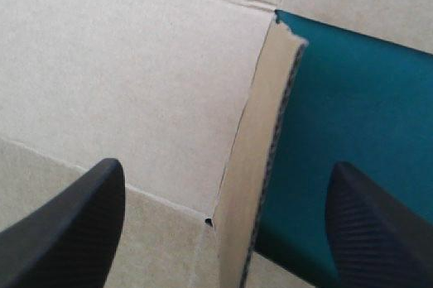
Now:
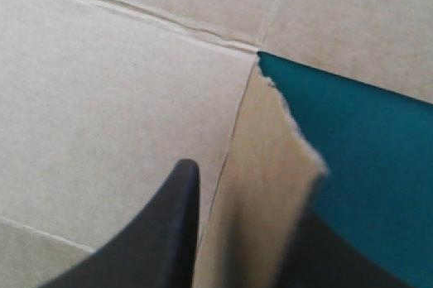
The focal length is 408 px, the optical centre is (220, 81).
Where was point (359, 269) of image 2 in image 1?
on the gripper
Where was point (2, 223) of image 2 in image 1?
[55, 167]
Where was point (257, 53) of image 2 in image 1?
[275, 11]
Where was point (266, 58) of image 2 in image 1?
[282, 15]
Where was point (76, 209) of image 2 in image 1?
[118, 153]
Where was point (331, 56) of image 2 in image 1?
[338, 12]
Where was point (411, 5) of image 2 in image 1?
out of view
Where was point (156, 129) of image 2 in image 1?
[188, 79]
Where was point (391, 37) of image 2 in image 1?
out of view
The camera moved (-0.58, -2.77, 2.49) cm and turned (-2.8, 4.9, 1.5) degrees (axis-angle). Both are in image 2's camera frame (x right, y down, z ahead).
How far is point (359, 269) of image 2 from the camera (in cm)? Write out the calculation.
Match in image 1: it moves with the camera, so can't triangulate
Estimated depth ≈ 6.8 cm
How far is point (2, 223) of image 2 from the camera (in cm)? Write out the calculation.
Match in image 1: (55, 167)
Lens distortion: small
Corrected for the turn = (55, 167) rotated by (2.8, -4.9, -1.5) degrees = (17, 154)
Shift in y = 154 − 223 = -69 px
Pixels from centre = 154 − 81 = 73 px
Depth = (focal length × move down − pixels from centre × move ahead) / shift = (408 × (-2.77) − 73 × 2.49) / (-69) = (-1130.16 − 181.77) / (-69) = -1311.93 / (-69) = 19.0 cm
